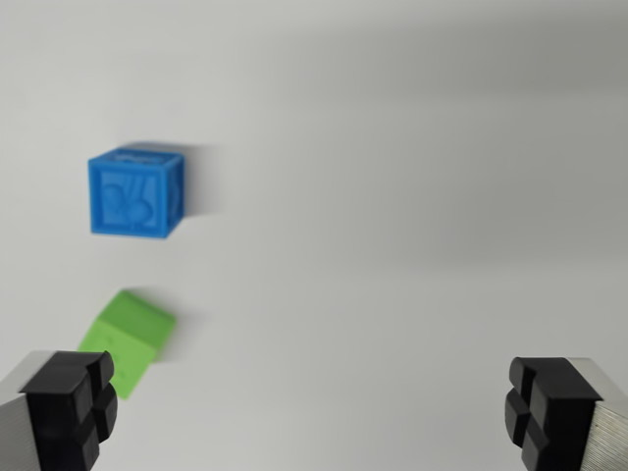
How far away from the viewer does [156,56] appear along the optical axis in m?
0.373

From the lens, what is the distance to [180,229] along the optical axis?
0.416 meters

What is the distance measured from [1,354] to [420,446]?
39.9 centimetres

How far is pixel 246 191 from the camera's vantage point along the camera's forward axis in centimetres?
40.7

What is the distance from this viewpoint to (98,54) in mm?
372

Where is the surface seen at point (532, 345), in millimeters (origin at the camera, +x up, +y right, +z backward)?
(-99, 192, -456)

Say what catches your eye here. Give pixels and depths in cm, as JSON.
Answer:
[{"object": "blue cube", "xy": [135, 191], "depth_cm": 35.6}, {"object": "green cube", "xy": [130, 340], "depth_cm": 38.9}]

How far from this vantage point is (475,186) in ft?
1.341

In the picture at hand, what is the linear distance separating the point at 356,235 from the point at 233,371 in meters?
0.173

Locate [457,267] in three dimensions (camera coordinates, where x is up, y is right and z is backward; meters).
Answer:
(-0.026, 0.118, -0.431)

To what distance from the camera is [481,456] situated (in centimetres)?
49.4

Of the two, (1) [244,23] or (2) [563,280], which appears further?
(2) [563,280]

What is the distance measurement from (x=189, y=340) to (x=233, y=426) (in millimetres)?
99

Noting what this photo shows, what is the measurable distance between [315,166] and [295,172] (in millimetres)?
17

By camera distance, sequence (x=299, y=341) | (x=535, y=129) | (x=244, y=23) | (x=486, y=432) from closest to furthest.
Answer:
(x=244, y=23) < (x=535, y=129) < (x=299, y=341) < (x=486, y=432)

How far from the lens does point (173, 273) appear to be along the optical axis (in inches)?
16.86

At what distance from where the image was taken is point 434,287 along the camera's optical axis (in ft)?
1.430
